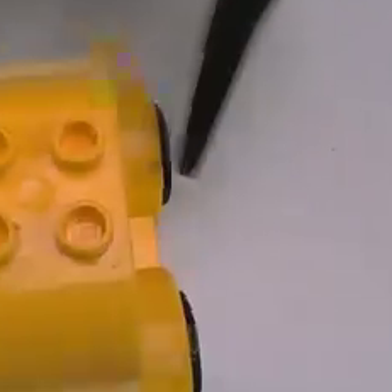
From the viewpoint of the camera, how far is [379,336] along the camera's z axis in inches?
7.17

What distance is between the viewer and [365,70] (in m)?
0.210

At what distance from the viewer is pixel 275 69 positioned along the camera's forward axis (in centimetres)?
20.5

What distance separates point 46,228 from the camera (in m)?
0.121

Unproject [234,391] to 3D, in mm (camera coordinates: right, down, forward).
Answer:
(9, 48, 171)

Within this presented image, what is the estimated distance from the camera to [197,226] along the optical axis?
0.602 feet

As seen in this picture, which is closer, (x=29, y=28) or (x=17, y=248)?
(x=17, y=248)

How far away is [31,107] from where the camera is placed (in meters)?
0.128

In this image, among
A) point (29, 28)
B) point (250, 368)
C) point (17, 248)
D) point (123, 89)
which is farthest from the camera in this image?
point (29, 28)

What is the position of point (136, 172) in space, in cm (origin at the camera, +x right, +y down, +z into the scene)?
(-1.3, -0.5, 14.2)

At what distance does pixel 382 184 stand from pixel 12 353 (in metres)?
0.121

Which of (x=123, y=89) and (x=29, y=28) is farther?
(x=29, y=28)

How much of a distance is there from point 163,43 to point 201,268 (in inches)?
2.77

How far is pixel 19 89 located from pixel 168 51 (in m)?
0.078

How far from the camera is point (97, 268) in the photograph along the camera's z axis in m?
0.120

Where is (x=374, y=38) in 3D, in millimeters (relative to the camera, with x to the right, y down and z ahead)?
(57, -51, 215)

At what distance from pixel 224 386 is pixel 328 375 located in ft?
0.089

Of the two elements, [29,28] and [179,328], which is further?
[29,28]

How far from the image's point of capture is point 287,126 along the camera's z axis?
0.199 m

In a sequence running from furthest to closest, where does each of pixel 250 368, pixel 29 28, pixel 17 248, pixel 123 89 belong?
1. pixel 29 28
2. pixel 250 368
3. pixel 123 89
4. pixel 17 248

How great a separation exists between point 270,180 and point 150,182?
55 mm

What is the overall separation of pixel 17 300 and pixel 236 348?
0.073 meters

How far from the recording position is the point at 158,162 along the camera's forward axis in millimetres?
147
